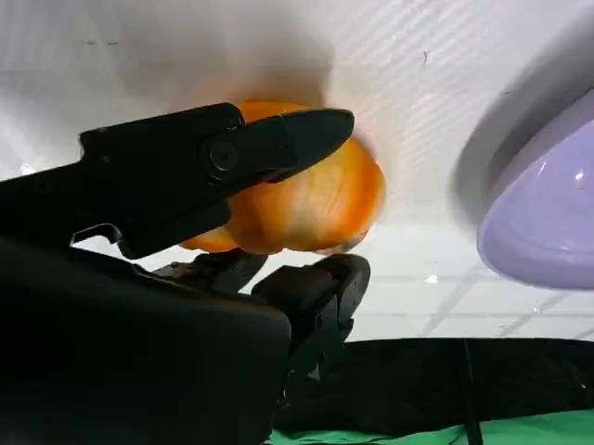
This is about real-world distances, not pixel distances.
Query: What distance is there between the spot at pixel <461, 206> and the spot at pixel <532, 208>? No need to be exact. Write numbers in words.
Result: Three centimetres.
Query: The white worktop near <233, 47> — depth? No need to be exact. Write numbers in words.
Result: Thirteen centimetres.
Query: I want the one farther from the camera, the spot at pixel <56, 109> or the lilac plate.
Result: The lilac plate.
